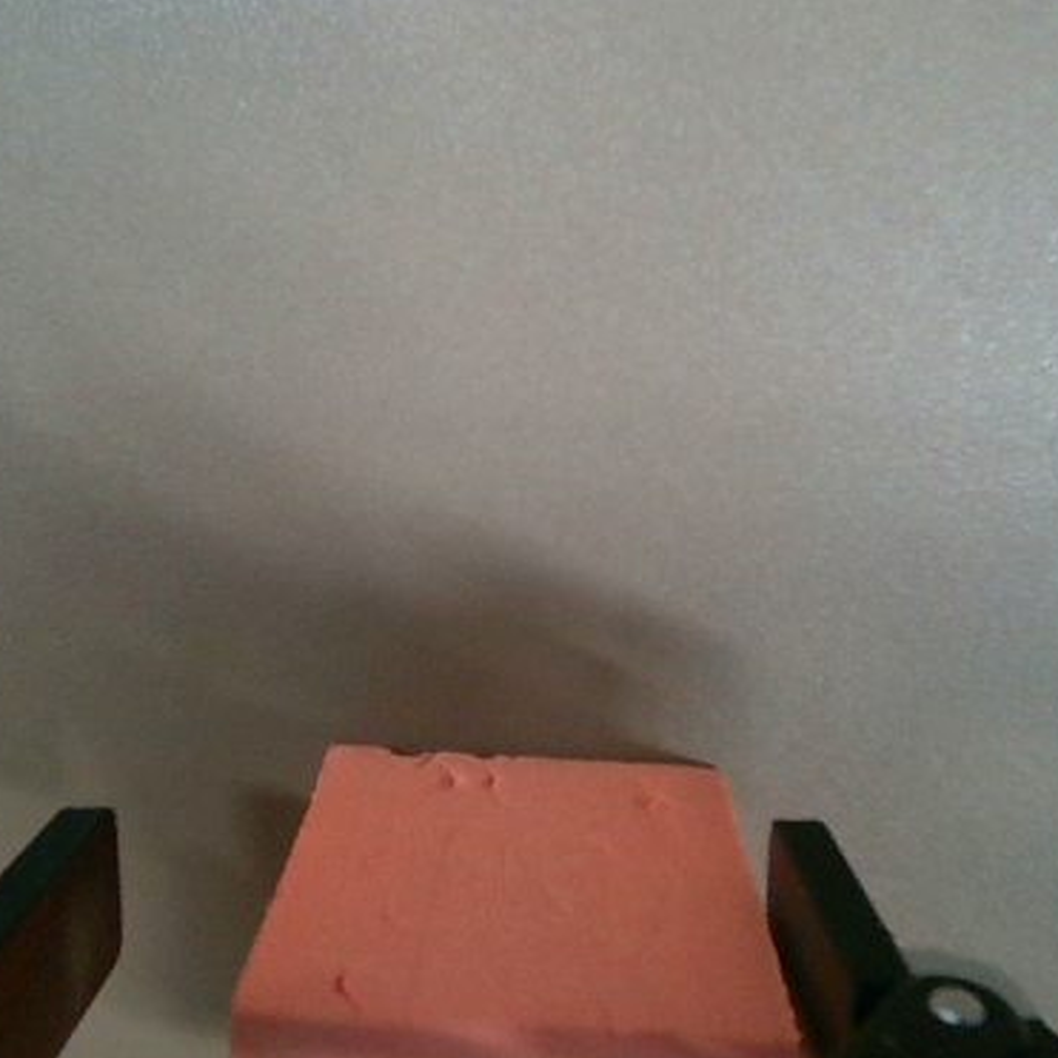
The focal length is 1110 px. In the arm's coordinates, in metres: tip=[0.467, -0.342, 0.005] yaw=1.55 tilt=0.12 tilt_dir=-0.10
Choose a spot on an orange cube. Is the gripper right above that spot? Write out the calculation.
Orange cube: pixel (511, 948)
Spot straight below the gripper: (444, 874)
Offset right in the picture ≈ 0.011 m
Offset up in the picture ≈ 0.011 m (measured in the arm's xy plane; from this camera angle, the point appears below the landing spot)
Picture right, in the arm's axes = (cos(yaw), sin(yaw)) = (cos(1.55), sin(1.55)) = (0.021, 1.000)
Picture up, in the arm's axes = (-sin(yaw), cos(yaw)) = (-1.000, 0.021)
Move = offset right * picture right + offset up * picture up = 0.011 * (0.021, 1.000) + 0.011 * (-1.000, 0.021) = (-0.011, 0.011) m
Goal = tip + move = (0.467, -0.342) + (-0.011, 0.011) = (0.456, -0.331) m
Distance to move = sqrt((-0.011)^2 + 0.011^2) = 0.016 m
Lined up (within 0.02 m)? 0.016 < 0.02, so yes
